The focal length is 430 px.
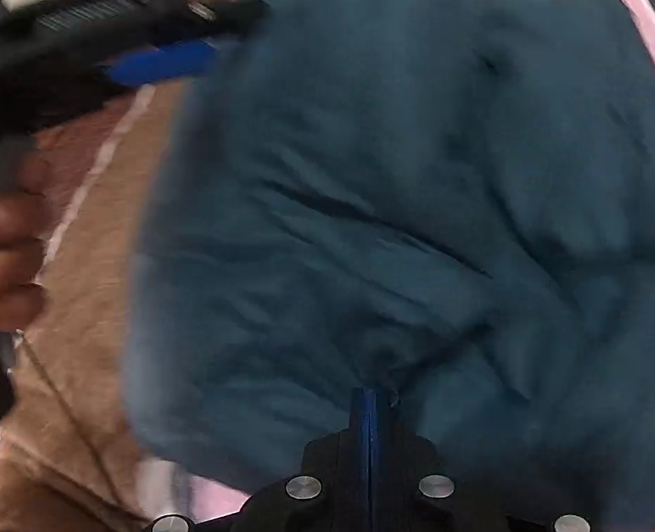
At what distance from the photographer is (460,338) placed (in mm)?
163

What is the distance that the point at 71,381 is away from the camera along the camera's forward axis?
1.063ft

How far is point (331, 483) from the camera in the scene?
81 millimetres

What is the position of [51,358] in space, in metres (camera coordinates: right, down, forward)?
(-0.268, 0.082, 0.349)

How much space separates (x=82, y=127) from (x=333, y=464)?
2.378 feet

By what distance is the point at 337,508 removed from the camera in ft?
0.24

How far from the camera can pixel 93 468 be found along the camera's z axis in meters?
0.27

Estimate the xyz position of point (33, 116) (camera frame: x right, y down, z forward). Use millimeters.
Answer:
(-131, -68, 151)

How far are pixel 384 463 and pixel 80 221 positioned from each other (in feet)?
1.54

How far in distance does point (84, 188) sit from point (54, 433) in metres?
0.31

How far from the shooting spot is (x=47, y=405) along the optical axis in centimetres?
32.2

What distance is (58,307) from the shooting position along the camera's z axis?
0.38m

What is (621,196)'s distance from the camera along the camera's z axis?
16.1cm

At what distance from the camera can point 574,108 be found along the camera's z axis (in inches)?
7.11

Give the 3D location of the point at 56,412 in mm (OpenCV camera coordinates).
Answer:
(-245, 122, 315)
